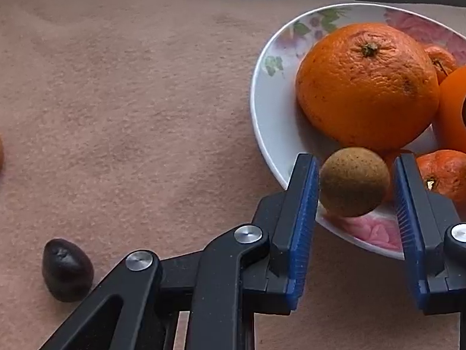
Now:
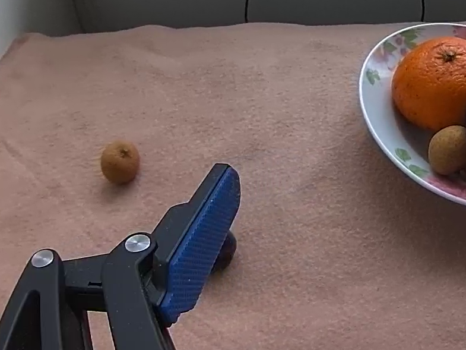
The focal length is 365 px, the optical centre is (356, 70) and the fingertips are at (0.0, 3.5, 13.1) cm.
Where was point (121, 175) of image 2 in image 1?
out of view
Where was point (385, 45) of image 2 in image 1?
[296, 26]
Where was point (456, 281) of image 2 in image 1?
[360, 336]
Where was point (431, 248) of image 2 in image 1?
[333, 292]
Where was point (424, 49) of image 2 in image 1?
[340, 36]
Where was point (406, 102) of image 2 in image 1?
[311, 104]
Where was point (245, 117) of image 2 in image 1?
[121, 105]
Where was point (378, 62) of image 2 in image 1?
[284, 47]
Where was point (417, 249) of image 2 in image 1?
[313, 293]
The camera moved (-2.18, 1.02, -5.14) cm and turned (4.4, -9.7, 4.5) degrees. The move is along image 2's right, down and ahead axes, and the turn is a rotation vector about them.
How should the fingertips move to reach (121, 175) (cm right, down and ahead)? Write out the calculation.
In image 1: out of view, so can't triangulate
Estimated depth ~ 17.8 cm
Right of the camera ~ -14.0 cm
Down from the camera ~ 6.2 cm
From the fingertips = (right, down, depth) - fingertips = (-14.0, 6.2, 17.8) - (0.0, 3.5, 13.1) = (-14.0, 2.7, 4.7) cm
Between the fingers? no
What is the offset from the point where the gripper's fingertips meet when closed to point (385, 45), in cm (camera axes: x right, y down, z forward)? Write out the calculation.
In image 1: (296, 26)
Lens distortion: small
Without the rotation = (296, 26) rotated by (-4.4, 9.7, -4.5) degrees = (356, 57)
Parallax in x = 356 - 385 = -29 px
Pixels from centre = 356 - 356 = 0 px
Depth = (focal length * move right - pixels from centre * move ahead) / parallax = (365 * (-2.18) - 0 * (-5.14)) / (-29) = (-795.7 - 0) / (-29) = -795.7 / (-29) = 27.4 cm
Right of the camera = (x - centre x) * depth / focal length = (385 - 356) * 27.4 / 365 = 2.2 cm
Down from the camera = (y - centre y) * depth / focal length = (45 - 70) * 27.4 / 365 = -1.9 cm
From the fingertips = (right, down, depth) - fingertips = (2.2, -1.9, 27.4) - (0.0, 3.5, 13.1) = (2.2, -5.4, 14.3) cm
Between the fingers? no
